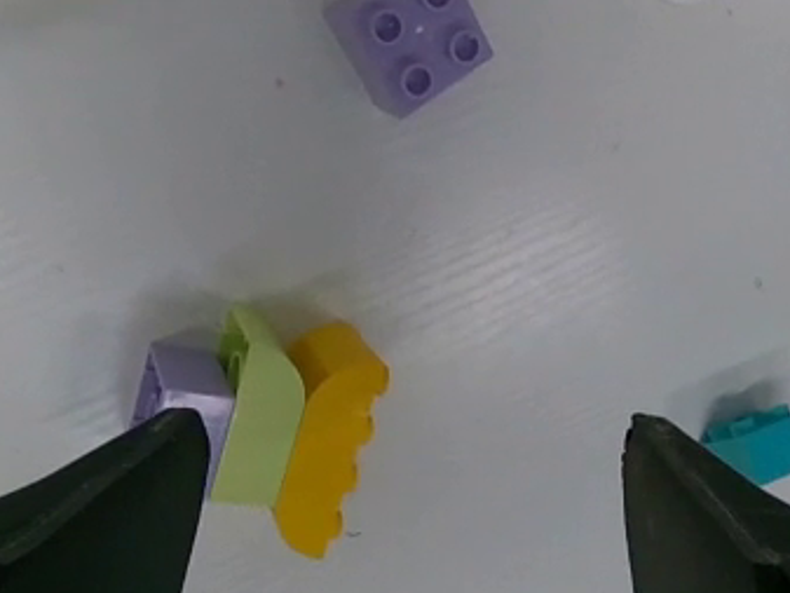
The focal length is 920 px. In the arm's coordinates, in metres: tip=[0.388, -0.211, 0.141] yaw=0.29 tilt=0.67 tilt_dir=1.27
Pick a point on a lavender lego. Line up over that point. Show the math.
Lavender lego: at (406, 29)
Where the gripper would land: (237, 251)
Gap right in the image ≈ 0.043 m
Gap up in the image ≈ 0.060 m
Image right, in the arm's axes = (cos(yaw), sin(yaw)) = (cos(0.29), sin(0.29)) = (0.958, 0.286)
Image up, in the arm's axes = (-sin(yaw), cos(yaw)) = (-0.286, 0.958)
Move = gap right · image right + gap up · image up = 0.043 · (0.958, 0.286) + 0.060 · (-0.286, 0.958) = (0.024, 0.070) m
Target = tip + move = (0.388, -0.211) + (0.024, 0.070) = (0.412, -0.141) m
Length of the move = √(0.024² + 0.070²) = 0.074 m
Lined up already (within 0.02 m)? 0.074 ≥ 0.02, so no
